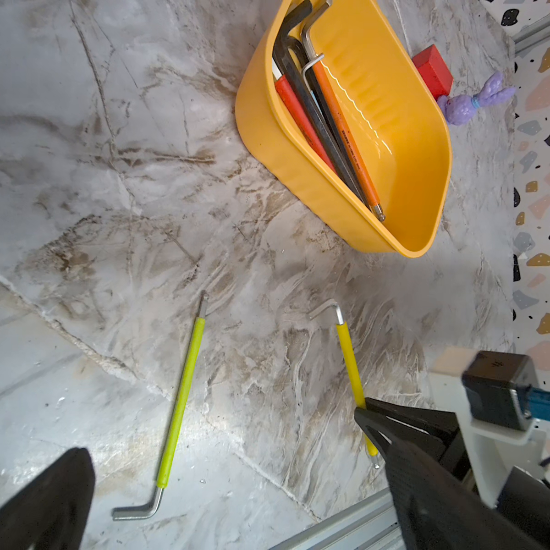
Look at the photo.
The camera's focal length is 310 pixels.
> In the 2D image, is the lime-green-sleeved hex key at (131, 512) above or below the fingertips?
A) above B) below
B
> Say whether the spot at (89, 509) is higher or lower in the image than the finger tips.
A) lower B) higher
A
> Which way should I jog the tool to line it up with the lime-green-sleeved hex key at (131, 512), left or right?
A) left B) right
A
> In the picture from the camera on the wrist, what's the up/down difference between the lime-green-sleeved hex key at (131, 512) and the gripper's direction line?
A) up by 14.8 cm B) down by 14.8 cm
B
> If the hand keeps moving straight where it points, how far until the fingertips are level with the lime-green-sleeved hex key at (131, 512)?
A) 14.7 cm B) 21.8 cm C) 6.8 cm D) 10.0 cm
C
